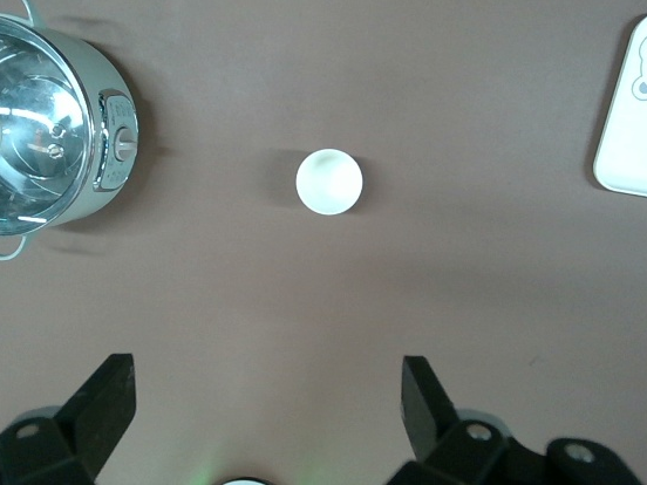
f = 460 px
how should the end effector move to reach the white cup seen at (328,179), relative to itself
Give it in inches.
Should be 2 inches to the right, 2 inches up and 15 inches forward.
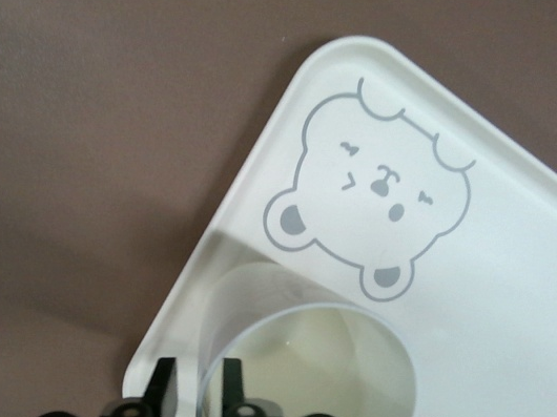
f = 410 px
how should the end effector move to reach the tray seen at (375,186), relative to itself
Give it in inches.
Should be 3 inches to the right, 3 inches up and 2 inches forward.
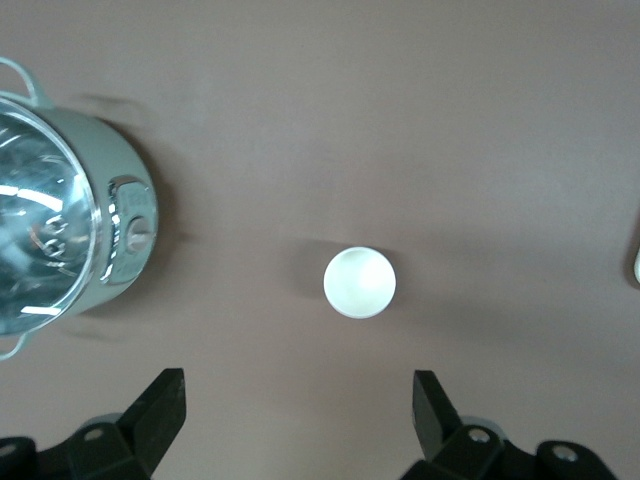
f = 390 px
how should the end effector move to reach the white cup seen at (358,275), relative to itself
Give it in inches.
Should be 2 inches to the right, 0 inches up and 11 inches forward.
